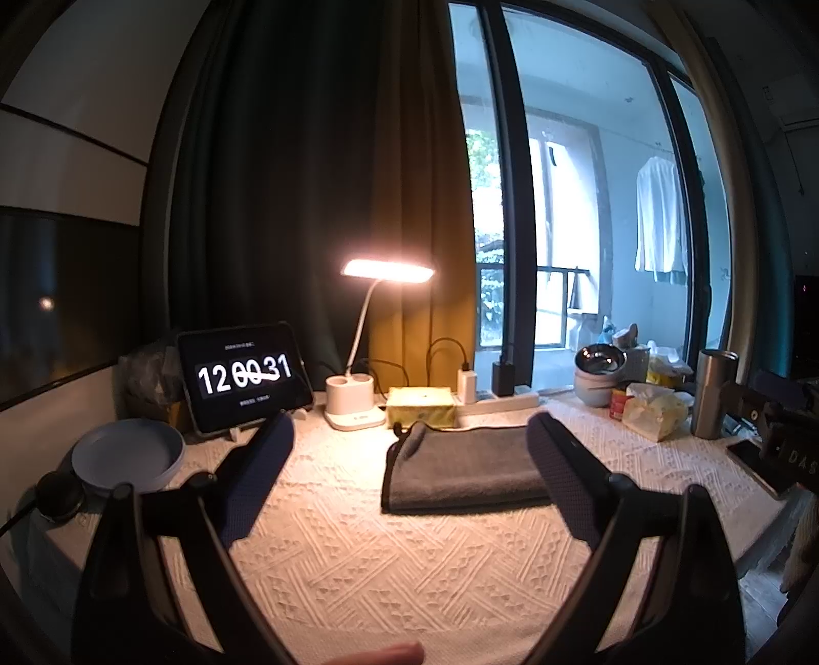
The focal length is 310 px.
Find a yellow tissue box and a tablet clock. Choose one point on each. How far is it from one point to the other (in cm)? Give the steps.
Yellow tissue box: at (420, 407), depth ≈ 53.0 cm
Tablet clock: at (243, 378), depth ≈ 50.5 cm
Difference across the image ≈ 31.9 cm
Depth difference = 53.0 - 50.5 = 2.5 cm
Total distance = √(difference across the image² + depth difference²) = √(31.9² + 2.5²) = 32.0 cm
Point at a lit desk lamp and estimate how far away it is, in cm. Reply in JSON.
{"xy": [356, 409], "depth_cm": 57.0}
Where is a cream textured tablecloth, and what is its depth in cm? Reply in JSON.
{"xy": [359, 563], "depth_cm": 23.3}
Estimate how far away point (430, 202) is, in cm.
58.2
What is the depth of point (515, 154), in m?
0.70
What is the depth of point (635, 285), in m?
1.97
